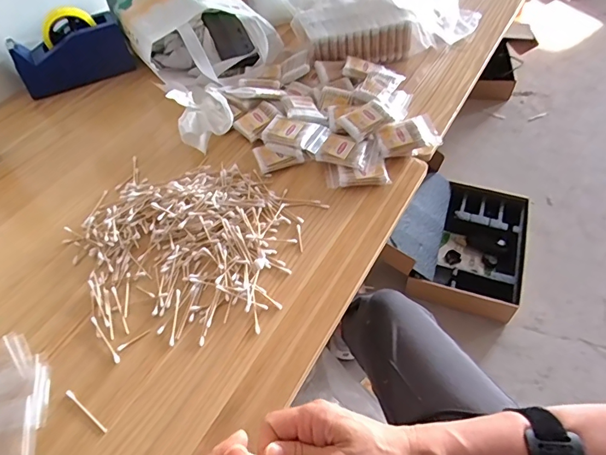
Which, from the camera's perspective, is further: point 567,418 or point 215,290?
point 215,290

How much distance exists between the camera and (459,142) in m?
1.402

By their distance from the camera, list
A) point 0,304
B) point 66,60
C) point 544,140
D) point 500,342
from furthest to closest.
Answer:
point 544,140
point 500,342
point 66,60
point 0,304

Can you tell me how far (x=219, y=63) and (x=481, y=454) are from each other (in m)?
0.789

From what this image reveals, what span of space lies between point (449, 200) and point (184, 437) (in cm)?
96.2

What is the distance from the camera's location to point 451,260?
1.153 meters

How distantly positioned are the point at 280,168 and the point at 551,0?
2.009 m

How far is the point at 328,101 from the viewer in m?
0.754

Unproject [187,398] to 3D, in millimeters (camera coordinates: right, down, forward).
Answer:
(-130, 193, 485)

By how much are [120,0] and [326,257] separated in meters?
0.664

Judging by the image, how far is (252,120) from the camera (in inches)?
28.98

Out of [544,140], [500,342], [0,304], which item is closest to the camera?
[0,304]

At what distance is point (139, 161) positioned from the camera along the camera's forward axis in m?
0.723

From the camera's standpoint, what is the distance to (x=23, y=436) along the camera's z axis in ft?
1.530

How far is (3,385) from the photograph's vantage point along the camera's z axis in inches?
19.45

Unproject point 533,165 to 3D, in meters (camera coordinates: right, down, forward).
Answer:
(0.723, -0.193, 1.355)

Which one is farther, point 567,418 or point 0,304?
point 0,304

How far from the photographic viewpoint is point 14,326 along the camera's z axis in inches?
21.41

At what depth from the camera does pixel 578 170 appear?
130.9 cm

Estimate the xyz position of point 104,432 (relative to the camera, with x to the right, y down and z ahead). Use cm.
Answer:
(-21.5, 22.2, 46.6)

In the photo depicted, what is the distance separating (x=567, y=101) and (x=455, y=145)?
44.4cm

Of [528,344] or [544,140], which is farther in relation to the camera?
[544,140]

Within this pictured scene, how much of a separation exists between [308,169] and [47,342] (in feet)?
1.412
